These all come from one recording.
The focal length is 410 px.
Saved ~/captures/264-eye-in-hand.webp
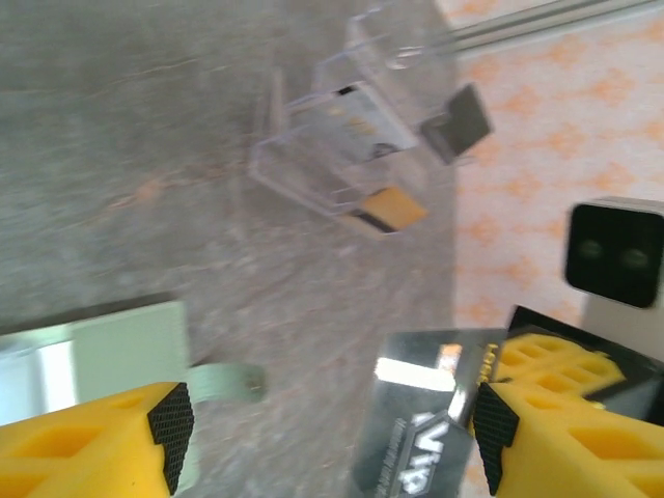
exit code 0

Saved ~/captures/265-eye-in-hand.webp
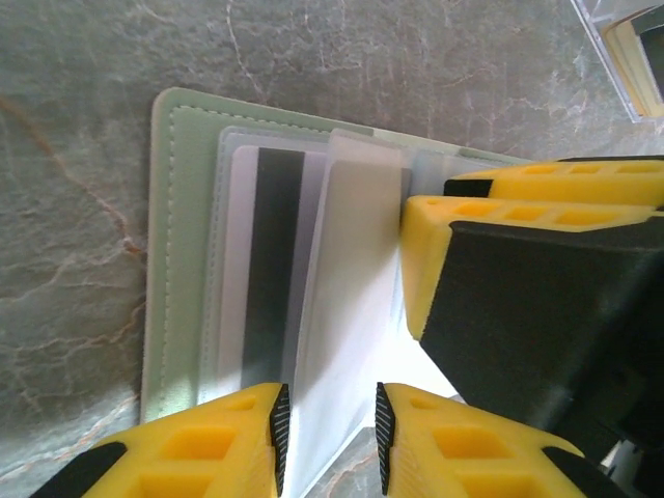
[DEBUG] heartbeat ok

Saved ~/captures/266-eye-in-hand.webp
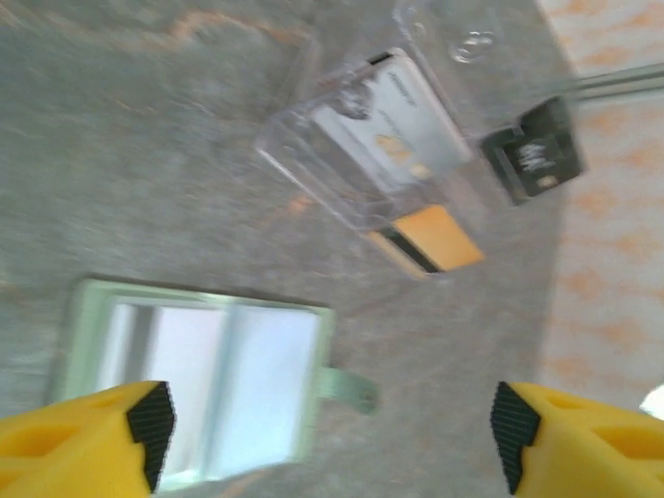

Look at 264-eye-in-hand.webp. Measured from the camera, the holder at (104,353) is 18.8 cm away.
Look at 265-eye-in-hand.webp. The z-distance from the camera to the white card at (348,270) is 11.3 cm.
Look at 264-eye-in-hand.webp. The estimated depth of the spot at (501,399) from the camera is 8.1 cm.
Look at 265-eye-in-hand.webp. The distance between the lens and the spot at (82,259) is 8.1 cm.
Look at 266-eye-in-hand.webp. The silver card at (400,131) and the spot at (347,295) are 12.4 cm apart.
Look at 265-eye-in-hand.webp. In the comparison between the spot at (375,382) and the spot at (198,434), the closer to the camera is the spot at (198,434).
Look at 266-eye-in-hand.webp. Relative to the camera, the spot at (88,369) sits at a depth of 17.8 cm.
